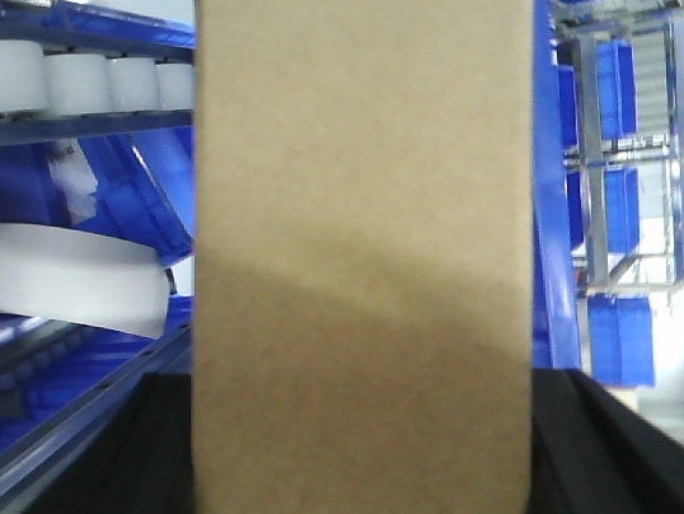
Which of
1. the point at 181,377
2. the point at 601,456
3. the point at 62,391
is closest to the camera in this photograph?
the point at 601,456

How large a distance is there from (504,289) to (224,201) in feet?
0.141

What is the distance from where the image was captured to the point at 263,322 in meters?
0.094

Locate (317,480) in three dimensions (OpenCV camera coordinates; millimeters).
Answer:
(-4, 33, 93)

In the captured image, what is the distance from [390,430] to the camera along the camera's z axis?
9.2 centimetres

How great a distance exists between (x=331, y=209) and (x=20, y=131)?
0.613 ft

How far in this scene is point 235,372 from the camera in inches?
3.71

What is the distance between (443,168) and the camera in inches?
3.57

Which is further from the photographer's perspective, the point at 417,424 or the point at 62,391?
the point at 62,391

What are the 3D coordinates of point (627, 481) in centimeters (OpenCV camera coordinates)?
(3.7, 2.9, 8.3)

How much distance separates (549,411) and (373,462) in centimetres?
2.8

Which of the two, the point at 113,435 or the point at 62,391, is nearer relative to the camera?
the point at 113,435

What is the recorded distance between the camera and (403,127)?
91 millimetres

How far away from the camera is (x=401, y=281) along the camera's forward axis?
0.302ft

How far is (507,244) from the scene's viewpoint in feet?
0.296

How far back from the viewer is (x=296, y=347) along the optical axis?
3.68 inches

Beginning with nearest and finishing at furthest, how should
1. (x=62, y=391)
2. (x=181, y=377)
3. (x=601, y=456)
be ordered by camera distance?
1. (x=601, y=456)
2. (x=181, y=377)
3. (x=62, y=391)

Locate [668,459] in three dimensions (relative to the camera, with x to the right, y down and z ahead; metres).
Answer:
(0.041, 0.026, 0.080)

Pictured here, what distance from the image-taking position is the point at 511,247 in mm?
90

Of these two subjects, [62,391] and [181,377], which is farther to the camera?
[62,391]

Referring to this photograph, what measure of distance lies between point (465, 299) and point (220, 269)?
3.6 cm

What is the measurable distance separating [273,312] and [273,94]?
1.27 inches
